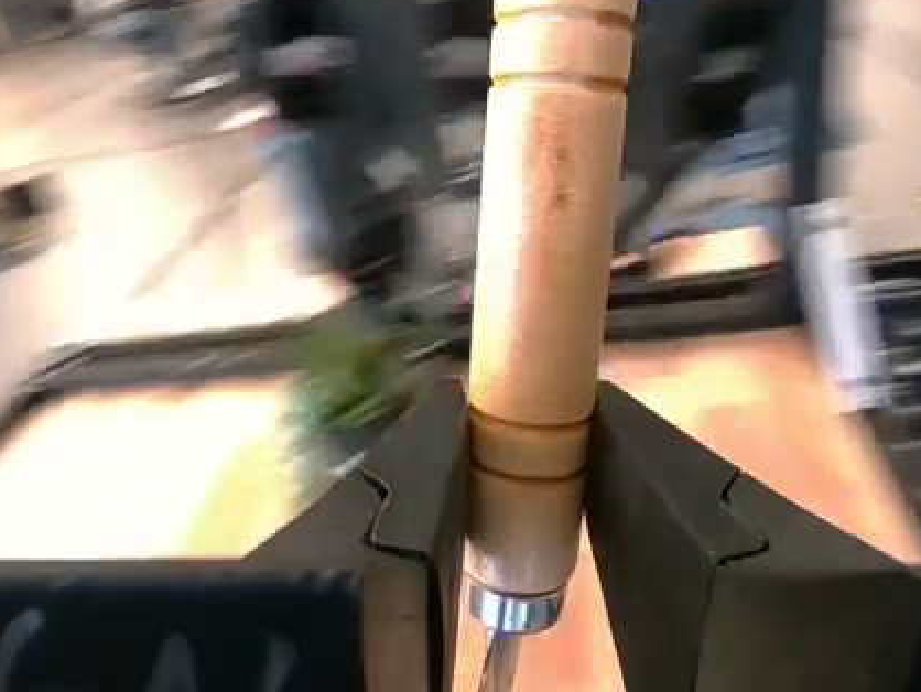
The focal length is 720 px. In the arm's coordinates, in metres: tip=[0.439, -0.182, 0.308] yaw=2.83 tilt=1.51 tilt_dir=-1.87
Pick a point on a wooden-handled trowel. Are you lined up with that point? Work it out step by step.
Wooden-handled trowel: pixel (551, 186)
Spot straight below the gripper: (522, 425)
Error right in the picture ≈ 0.006 m
Error up in the picture ≈ -0.006 m (as if seen from straight overhead; perspective puts the point's pixel above the landing spot)
Picture right, in the arm's axes = (cos(yaw), sin(yaw)) = (cos(2.83), sin(2.83)) = (-0.952, 0.307)
Picture up, in the arm's axes = (-sin(yaw), cos(yaw)) = (-0.307, -0.952)
Move = error right · picture right + error up · picture up = 0.006 · (-0.952, 0.307) + (-0.006) · (-0.307, -0.952) = (-0.004, 0.008) m
Goal = tip + move = (0.439, -0.182) + (-0.004, 0.008) = (0.435, -0.174) m
Length of the move = √((-0.004)² + 0.008²) = 0.009 m
Lined up (within 0.02 m)? 0.009 < 0.02, so yes
